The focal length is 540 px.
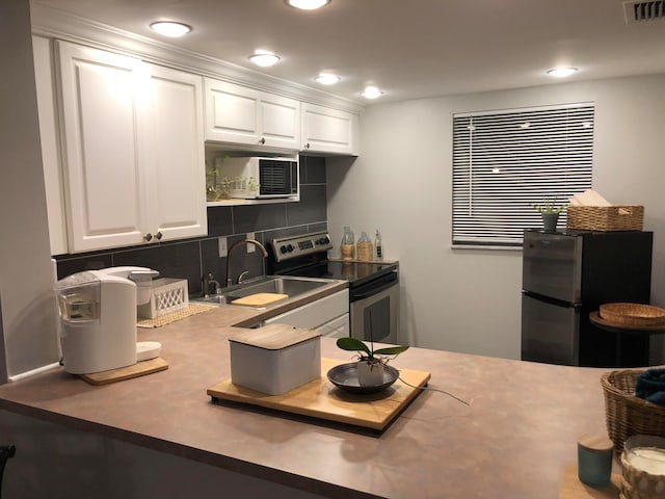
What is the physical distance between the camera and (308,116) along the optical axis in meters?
3.75

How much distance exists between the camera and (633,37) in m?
2.56

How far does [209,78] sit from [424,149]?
1.97 metres

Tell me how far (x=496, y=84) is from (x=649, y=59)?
0.94 m

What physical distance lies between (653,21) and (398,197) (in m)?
2.33

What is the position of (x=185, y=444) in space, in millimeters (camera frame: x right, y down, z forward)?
(-356, 472, 1311)

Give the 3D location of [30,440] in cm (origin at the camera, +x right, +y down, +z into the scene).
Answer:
(-106, 67, 190)

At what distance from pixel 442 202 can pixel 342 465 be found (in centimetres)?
328

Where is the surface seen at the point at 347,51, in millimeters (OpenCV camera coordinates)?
(75, -987, 2697)

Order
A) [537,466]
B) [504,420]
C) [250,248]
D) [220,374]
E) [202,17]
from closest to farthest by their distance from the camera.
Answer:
[537,466], [504,420], [220,374], [202,17], [250,248]

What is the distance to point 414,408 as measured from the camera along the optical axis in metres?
1.49

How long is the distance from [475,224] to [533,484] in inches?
127

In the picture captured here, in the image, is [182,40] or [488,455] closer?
[488,455]

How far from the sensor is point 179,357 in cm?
200

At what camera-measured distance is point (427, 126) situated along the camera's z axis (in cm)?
422

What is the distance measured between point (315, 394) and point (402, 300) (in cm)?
303

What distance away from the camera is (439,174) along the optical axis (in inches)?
166

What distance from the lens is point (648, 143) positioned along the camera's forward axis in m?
3.55

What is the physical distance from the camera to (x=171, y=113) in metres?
2.60

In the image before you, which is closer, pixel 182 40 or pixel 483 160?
pixel 182 40

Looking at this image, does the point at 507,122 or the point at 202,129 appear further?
the point at 507,122

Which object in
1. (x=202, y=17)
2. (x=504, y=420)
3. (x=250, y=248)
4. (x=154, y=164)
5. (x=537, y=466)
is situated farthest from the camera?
(x=250, y=248)

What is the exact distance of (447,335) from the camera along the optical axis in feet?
14.3
